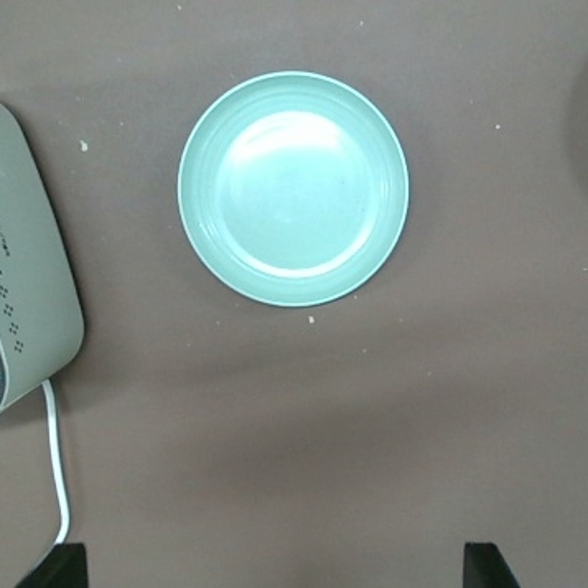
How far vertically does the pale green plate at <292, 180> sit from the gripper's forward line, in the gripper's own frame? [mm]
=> up: 145 mm
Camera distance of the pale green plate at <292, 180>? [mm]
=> 564 mm
